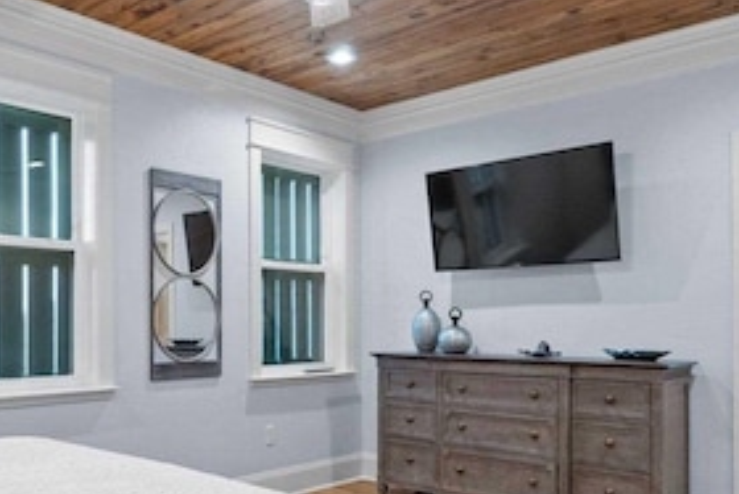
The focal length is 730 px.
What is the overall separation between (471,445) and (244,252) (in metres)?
1.65

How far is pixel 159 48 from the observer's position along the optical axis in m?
3.75

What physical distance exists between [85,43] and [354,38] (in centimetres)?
133

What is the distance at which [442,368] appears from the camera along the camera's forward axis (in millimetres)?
4221

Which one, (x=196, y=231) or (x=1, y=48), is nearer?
(x=1, y=48)

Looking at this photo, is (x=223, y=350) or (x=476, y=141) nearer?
(x=223, y=350)

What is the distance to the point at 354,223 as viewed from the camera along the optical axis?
512cm

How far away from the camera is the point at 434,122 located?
492 cm

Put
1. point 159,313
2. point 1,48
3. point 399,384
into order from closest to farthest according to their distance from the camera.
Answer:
point 1,48 < point 159,313 < point 399,384

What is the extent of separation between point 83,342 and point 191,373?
644 mm

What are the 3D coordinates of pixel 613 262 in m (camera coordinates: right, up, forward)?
(1.25, -0.11, 4.29)

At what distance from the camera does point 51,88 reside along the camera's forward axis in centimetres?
326

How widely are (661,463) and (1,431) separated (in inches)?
118

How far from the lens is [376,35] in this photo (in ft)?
12.5

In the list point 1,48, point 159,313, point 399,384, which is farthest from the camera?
point 399,384

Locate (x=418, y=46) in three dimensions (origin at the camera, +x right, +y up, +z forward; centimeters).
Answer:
(21, 102, 402)

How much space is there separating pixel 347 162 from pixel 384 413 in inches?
67.5

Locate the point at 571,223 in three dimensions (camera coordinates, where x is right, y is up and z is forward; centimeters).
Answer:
(104, 11, 430)

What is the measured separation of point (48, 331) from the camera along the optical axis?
3.28 meters

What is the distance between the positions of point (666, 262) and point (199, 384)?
2501 millimetres

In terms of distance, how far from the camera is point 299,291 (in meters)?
4.85

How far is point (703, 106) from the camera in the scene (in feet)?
13.5
